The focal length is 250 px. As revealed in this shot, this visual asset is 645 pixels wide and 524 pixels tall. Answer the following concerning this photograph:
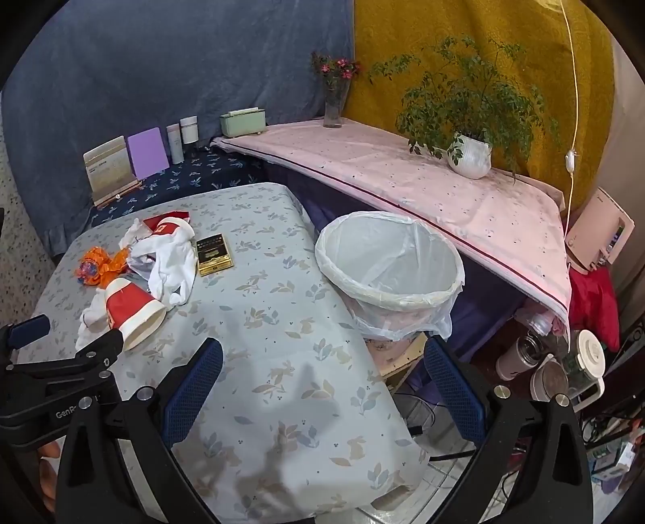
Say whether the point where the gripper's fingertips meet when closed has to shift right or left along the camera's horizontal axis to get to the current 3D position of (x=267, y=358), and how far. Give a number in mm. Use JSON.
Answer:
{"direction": "left", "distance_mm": 65}

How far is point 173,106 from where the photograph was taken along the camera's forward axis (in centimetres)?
78.0

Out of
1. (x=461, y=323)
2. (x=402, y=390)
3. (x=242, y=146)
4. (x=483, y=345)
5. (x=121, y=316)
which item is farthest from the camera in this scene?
(x=402, y=390)

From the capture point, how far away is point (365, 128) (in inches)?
44.67

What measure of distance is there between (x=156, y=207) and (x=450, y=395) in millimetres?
715

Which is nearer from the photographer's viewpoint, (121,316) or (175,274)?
(121,316)

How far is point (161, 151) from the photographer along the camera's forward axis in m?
0.838

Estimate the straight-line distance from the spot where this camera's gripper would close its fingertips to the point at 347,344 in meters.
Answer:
0.159

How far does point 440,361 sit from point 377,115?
1340 millimetres

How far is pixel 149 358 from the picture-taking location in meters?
0.245

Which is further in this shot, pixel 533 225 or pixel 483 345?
pixel 483 345

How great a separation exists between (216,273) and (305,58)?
1247 millimetres

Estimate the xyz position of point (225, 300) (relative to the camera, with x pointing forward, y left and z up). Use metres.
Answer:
(0.324, 0.135, -0.041)

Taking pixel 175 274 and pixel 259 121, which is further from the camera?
pixel 259 121

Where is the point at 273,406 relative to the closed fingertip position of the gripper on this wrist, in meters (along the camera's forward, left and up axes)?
(0.092, 0.052, -0.100)

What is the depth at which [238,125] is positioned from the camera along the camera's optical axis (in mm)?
900

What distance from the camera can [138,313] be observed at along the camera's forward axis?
0.250 metres

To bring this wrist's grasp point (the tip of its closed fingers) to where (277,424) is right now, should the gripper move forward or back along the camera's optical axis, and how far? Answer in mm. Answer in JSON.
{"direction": "forward", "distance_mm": 78}

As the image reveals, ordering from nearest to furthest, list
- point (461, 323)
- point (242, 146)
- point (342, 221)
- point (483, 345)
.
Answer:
point (342, 221)
point (483, 345)
point (461, 323)
point (242, 146)

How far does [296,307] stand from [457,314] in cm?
57.5

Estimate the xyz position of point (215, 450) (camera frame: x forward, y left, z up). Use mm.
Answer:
(179, 105, -174)

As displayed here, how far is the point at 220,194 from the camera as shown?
1.884ft

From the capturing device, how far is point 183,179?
76.5 cm

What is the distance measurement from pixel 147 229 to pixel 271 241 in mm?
295

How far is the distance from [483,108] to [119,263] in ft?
3.145

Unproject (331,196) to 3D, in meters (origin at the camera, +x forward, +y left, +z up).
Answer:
(0.807, -0.024, 0.249)

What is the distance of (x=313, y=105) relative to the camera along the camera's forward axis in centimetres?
120.0
